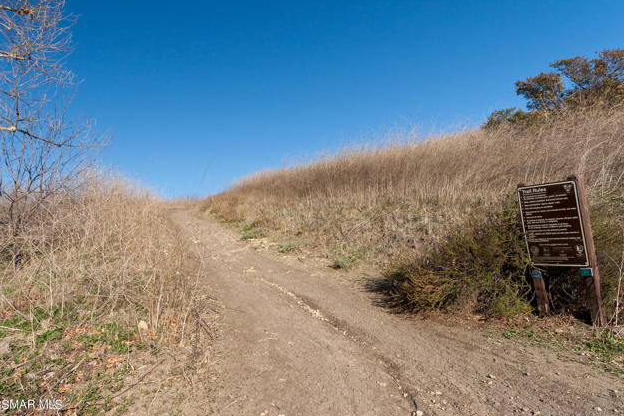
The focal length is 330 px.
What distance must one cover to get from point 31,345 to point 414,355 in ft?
12.7

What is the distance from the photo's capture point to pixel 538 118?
31.2 ft

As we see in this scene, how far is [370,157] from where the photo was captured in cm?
1123

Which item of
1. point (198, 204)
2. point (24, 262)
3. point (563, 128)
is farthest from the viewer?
point (198, 204)

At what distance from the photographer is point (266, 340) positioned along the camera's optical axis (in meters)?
3.76

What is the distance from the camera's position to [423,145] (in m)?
10.3

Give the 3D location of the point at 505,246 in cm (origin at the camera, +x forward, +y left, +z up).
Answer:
(410, -244, -49)

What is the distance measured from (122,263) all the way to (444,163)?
821cm

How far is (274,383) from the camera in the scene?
2.88 m

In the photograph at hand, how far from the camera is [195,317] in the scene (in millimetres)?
4114

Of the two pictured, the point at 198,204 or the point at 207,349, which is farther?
the point at 198,204

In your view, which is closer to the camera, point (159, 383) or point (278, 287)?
point (159, 383)

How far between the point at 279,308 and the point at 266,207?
793cm

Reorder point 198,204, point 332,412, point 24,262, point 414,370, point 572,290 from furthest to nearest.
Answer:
point 198,204 > point 24,262 > point 572,290 > point 414,370 > point 332,412

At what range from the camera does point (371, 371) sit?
3.08 meters

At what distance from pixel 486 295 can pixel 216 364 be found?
3382mm

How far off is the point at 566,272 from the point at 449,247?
1322 mm

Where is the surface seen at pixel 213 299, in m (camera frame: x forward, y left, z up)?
(5.07, 1.54, -1.43)

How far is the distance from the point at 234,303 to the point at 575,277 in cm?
449

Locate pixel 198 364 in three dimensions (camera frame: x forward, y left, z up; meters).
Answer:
(3.16, 1.11, -1.53)

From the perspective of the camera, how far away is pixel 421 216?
307 inches

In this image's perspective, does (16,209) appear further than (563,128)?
No

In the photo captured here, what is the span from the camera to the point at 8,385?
8.52ft
